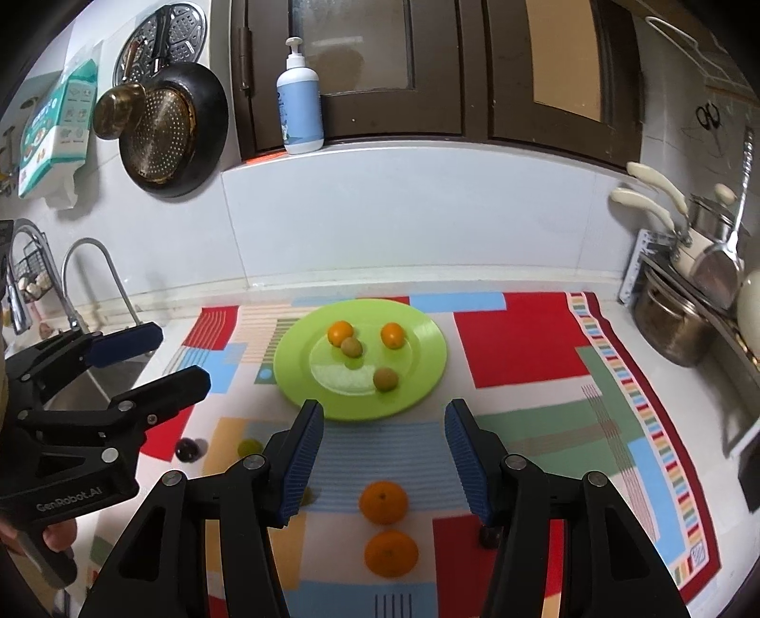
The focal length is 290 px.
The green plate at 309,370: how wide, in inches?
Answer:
Approximately 8.4 inches
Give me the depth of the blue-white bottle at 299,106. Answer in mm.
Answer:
Approximately 298 millimeters
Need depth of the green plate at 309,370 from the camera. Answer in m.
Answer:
Approximately 0.357 meters
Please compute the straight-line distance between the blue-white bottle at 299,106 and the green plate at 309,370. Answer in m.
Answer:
Approximately 0.355 meters
